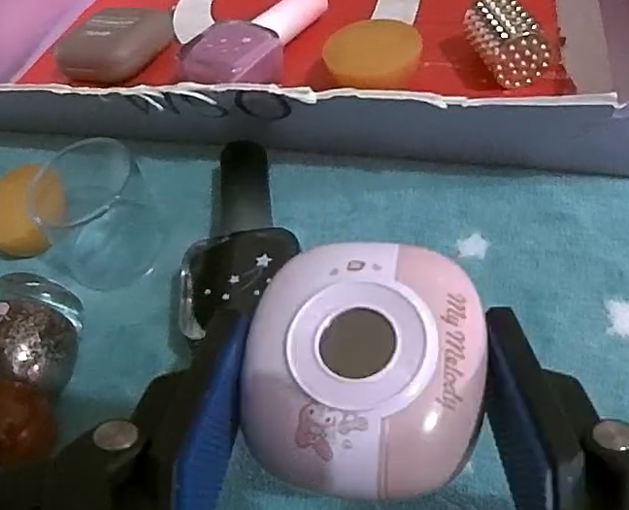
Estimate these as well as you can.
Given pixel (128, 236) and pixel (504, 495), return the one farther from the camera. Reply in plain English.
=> Between pixel (128, 236) and pixel (504, 495), the object deeper in the scene is pixel (128, 236).
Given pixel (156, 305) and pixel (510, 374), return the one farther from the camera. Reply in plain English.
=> Between pixel (156, 305) and pixel (510, 374), the object deeper in the scene is pixel (156, 305).
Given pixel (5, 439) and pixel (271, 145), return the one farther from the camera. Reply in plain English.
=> Between pixel (5, 439) and pixel (271, 145), the object deeper in the scene is pixel (271, 145).
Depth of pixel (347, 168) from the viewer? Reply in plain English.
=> Along the camera's viewing axis, pixel (347, 168) is 7.9 inches out.
